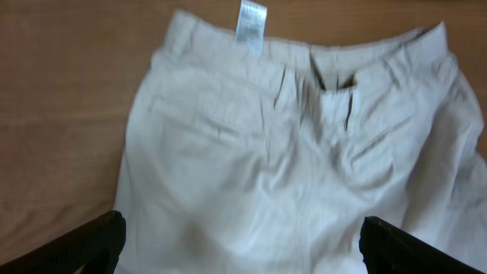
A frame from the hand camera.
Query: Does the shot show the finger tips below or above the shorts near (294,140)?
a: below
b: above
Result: a
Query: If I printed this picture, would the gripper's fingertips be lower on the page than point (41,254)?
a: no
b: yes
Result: a
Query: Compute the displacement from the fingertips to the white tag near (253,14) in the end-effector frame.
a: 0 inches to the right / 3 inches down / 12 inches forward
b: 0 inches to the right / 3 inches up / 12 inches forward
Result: b
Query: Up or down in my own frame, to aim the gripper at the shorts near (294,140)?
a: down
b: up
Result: a
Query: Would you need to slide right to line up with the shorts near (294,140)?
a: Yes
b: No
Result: a
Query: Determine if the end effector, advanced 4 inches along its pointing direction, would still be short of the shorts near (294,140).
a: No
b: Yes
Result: b
